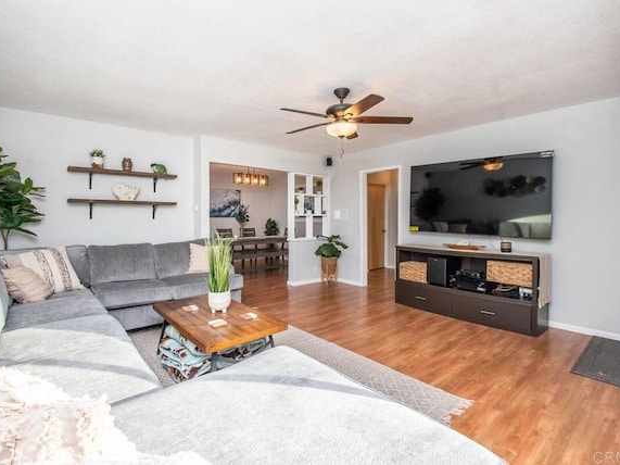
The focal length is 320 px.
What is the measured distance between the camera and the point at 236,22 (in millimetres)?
1969

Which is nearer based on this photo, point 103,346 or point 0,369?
point 0,369

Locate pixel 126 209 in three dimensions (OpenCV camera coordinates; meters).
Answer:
(-2.50, -0.32, 4.35)

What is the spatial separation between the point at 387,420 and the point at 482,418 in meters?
1.34

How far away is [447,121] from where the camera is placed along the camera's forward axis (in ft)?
13.1

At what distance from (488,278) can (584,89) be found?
2021 millimetres

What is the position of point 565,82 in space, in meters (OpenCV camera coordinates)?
(2.21, -1.30, 2.87)

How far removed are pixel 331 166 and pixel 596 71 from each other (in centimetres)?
411

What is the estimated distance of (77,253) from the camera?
11.7ft

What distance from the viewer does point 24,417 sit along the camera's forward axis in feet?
2.02

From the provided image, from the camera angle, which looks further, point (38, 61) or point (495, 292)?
point (495, 292)

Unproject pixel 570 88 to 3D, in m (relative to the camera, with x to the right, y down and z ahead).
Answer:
(2.37, -1.31, 3.02)

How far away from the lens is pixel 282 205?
990 centimetres

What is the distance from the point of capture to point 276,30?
2.06m

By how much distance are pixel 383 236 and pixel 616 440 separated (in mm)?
6121

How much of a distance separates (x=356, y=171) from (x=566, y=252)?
128 inches

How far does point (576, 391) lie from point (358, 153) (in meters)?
4.42

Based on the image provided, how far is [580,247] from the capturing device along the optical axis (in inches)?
139

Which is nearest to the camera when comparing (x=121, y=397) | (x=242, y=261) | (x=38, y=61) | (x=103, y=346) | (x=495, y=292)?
(x=121, y=397)

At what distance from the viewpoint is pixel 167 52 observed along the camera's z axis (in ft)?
7.61

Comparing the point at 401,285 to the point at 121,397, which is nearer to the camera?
the point at 121,397

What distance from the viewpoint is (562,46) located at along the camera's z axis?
7.42 ft

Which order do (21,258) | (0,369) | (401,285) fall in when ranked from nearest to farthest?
(0,369) → (21,258) → (401,285)
